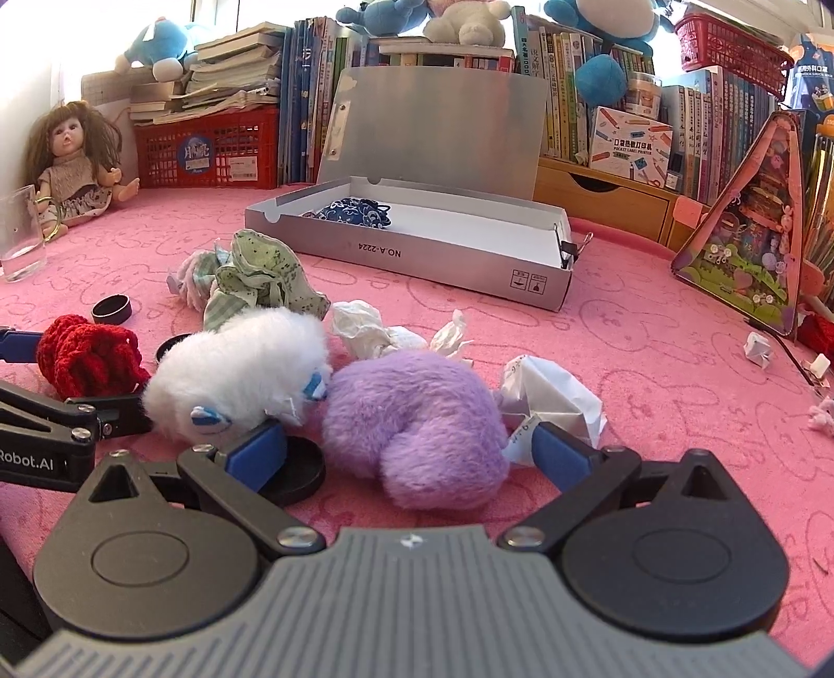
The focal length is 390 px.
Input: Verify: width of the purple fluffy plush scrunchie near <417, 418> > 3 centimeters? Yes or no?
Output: Yes
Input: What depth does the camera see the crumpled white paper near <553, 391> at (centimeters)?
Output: 15.3 centimeters
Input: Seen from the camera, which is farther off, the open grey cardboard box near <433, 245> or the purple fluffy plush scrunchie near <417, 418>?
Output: The open grey cardboard box
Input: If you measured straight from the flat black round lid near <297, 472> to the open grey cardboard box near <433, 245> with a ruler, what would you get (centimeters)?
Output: 20.3 centimeters
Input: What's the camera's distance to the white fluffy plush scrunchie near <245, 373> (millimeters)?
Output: 135 millimeters
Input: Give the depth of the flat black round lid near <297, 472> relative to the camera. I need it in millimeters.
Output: 139 millimeters
